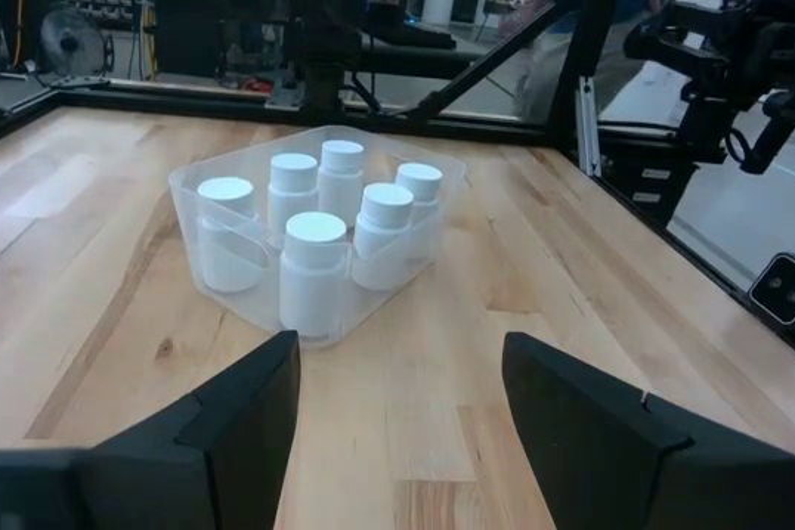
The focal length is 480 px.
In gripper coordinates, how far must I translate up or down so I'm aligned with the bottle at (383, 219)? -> down: 0.027m
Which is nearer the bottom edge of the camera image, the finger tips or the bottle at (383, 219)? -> the finger tips
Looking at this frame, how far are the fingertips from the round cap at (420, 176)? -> 0.258m
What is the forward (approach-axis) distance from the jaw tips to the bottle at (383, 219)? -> 0.230m
